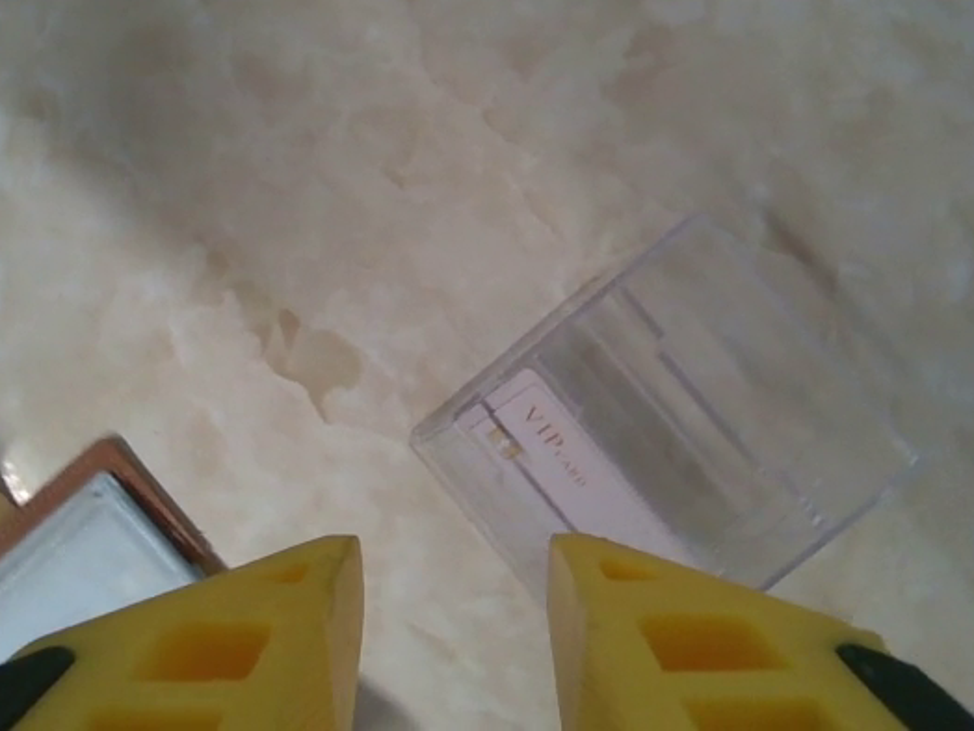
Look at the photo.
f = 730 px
Question: What forward distance along the approach axis separates the fingertips from the card holder near [45, 553] in centimetres? Return JSON.
Answer: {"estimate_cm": 12.2}

Question: In this picture, the card holder near [45, 553] is left of the gripper or right? Return JSON.
Answer: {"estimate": "left"}

